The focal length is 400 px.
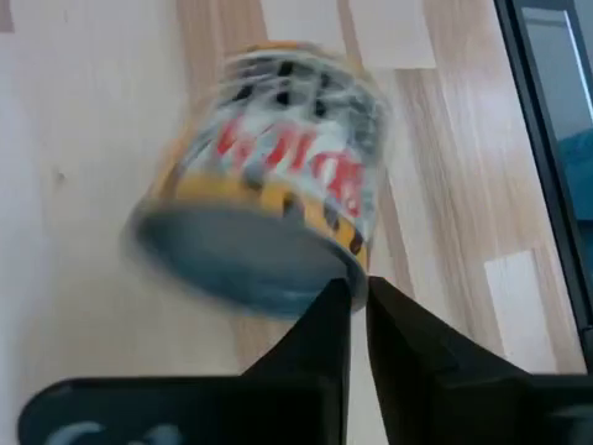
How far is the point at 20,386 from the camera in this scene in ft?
0.413

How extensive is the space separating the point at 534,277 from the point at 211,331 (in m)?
0.164

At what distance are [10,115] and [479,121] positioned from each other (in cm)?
20.4

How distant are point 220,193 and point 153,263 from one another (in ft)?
0.222

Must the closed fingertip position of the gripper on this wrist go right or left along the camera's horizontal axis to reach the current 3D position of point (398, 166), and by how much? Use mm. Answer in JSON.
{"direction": "right", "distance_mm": 31}

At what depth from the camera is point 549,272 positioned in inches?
8.00

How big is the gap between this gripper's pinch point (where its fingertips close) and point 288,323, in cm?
5.4

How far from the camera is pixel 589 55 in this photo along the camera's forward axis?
1026 millimetres

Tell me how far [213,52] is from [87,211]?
0.079m

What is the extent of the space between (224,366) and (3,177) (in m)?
0.096

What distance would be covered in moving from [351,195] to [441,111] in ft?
0.422

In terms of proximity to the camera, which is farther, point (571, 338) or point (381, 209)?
point (571, 338)

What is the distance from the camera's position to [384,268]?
0.173 metres

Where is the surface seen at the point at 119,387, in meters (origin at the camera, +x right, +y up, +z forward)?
(-0.016, -0.015, 0.036)

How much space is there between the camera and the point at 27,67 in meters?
0.142

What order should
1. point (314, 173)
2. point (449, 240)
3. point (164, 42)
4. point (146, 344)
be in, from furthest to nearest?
point (449, 240)
point (164, 42)
point (146, 344)
point (314, 173)

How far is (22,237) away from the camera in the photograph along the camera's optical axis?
0.133 m

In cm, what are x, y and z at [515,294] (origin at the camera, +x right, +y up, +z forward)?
(11.0, -3.6, 19.4)

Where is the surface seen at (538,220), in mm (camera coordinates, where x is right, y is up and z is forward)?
(130, 1, 207)

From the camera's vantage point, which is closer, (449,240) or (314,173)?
(314,173)

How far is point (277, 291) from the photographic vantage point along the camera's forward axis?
0.124 m

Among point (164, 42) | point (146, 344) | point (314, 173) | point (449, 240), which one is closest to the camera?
point (314, 173)

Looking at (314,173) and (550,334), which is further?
(550,334)

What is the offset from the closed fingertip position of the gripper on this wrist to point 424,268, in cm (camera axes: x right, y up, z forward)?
(4.2, -0.1, 7.1)

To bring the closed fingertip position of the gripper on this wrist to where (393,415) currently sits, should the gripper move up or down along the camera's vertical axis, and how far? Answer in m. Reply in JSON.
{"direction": "down", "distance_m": 0.018}

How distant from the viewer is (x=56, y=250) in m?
0.135

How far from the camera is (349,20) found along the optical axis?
0.190m
